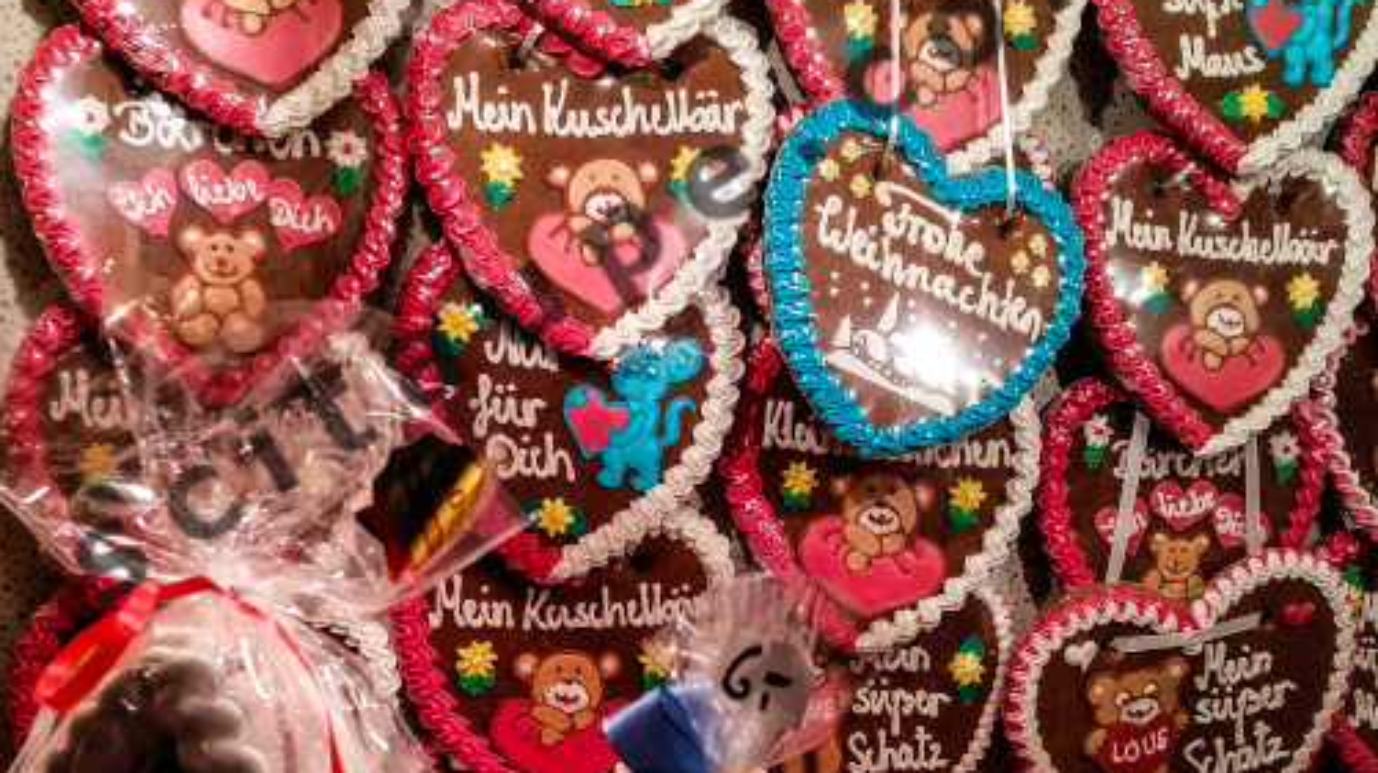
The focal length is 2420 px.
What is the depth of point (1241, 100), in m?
1.113
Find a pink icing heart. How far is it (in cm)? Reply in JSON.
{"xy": [273, 37], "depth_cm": 95.6}
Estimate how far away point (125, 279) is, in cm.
93.7
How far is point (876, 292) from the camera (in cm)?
104.5
